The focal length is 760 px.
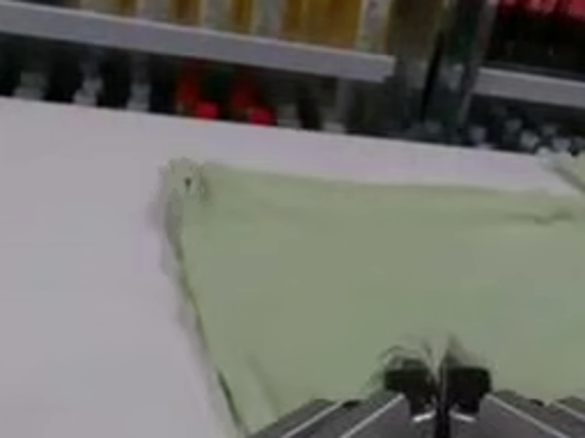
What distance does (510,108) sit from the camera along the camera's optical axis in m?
1.34

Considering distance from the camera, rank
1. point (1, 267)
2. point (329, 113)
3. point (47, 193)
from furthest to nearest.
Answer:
point (329, 113) → point (47, 193) → point (1, 267)

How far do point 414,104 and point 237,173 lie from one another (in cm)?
59.5

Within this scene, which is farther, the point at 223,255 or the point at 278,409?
the point at 223,255

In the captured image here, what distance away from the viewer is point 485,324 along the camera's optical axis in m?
0.40

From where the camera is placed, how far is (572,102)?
1150mm

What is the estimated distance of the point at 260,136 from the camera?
55.6 centimetres

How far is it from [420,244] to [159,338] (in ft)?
0.59

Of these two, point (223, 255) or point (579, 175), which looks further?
point (579, 175)

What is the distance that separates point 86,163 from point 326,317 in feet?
0.62

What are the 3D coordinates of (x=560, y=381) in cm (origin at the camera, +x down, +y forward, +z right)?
(8.0, 36.3, 13.3)

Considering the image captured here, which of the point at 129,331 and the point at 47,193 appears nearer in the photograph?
the point at 129,331

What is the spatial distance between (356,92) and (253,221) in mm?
843

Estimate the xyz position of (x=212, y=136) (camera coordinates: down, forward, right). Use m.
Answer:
(-0.058, 0.540, -0.054)

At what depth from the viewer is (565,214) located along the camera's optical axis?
51.6 centimetres

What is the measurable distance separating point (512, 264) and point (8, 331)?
0.28 metres

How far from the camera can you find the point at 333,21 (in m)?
1.05

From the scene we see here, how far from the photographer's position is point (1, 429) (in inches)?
11.41

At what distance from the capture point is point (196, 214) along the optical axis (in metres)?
0.44

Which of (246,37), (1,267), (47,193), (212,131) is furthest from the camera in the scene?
(246,37)

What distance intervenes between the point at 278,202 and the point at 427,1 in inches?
24.22

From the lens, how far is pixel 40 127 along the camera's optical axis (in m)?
0.51

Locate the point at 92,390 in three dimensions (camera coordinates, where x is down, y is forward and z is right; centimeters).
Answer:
(6.8, 31.4, -7.8)
